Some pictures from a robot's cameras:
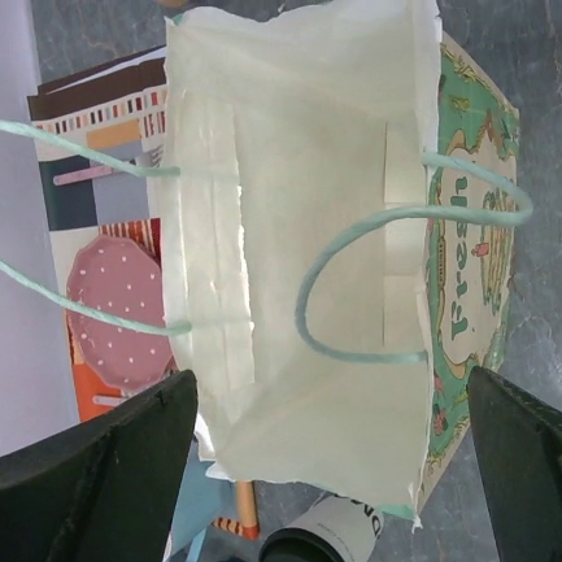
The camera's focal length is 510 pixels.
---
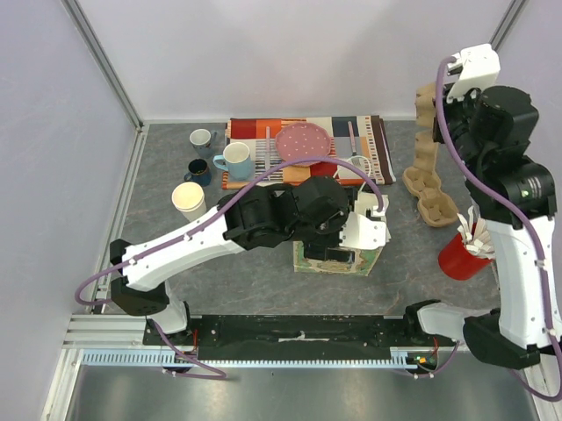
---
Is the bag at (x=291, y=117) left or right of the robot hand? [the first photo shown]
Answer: left
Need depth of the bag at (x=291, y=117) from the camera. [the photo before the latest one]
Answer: approx. 0.310 m
